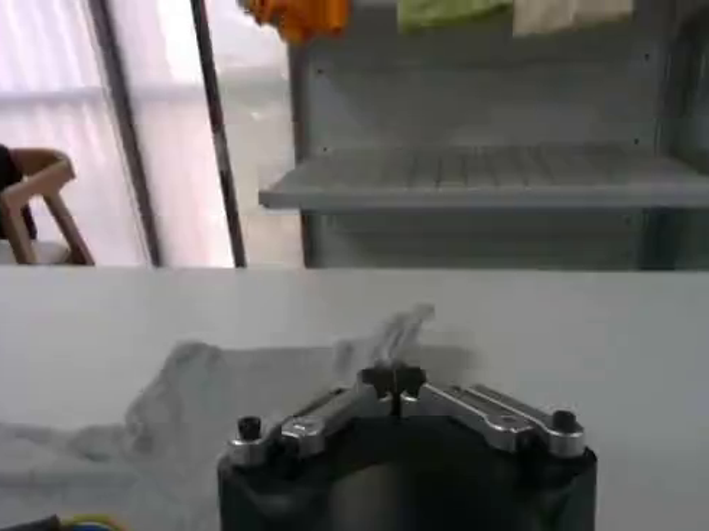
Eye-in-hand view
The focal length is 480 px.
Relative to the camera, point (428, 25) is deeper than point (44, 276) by 13.9 inches.
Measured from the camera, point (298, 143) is 52.4 inches away.
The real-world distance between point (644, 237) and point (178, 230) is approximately 59.9 inches.
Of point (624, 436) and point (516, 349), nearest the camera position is point (624, 436).
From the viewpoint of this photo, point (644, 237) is 46.9 inches away.
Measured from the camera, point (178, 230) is 70.7 inches away.
